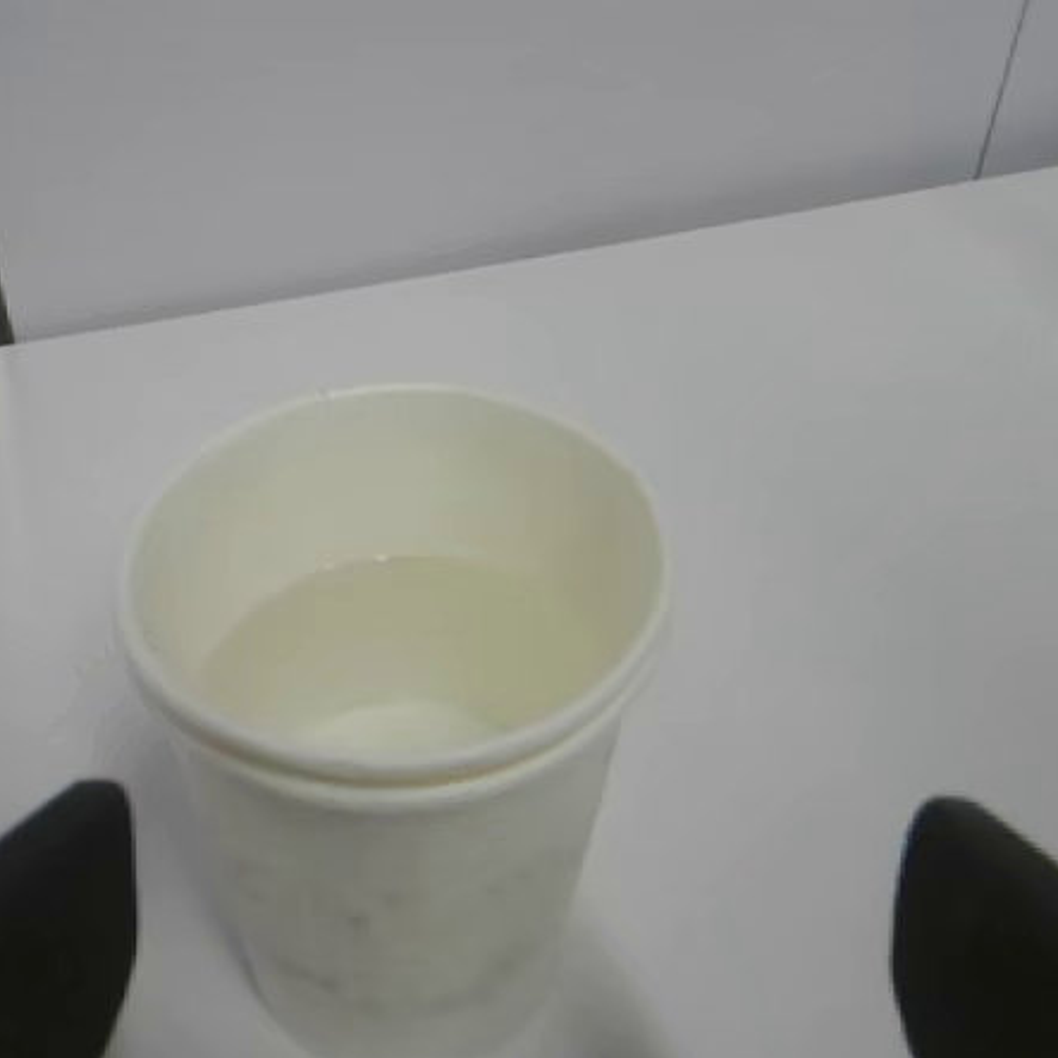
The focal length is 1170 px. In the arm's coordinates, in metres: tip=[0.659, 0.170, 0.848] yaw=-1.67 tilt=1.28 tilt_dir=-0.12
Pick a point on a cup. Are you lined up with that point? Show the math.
Cup: at (392, 791)
Spot straight below the gripper: below the picture
Offset right in the picture: about -0.014 m
Offset up in the picture: about 0.003 m
Picture right, in the arm's axes = (cos(yaw), sin(yaw)) = (cos(-1.67), sin(-1.67)) = (-0.099, -0.995)
Picture up, in the arm's axes = (-sin(yaw), cos(yaw)) = (0.995, -0.099)
Move = offset right * picture right + offset up * picture up = -0.014 * (-0.099, -0.995) + 0.003 * (0.995, -0.099) = (0.004, 0.014) m
Goal = tip + move = (0.659, 0.170) + (0.004, 0.014) = (0.663, 0.184) m
Distance to move = sqrt(0.004^2 + 0.014^2) = 0.015 m
Lined up (within 0.02 m)? 0.015 < 0.02, so yes
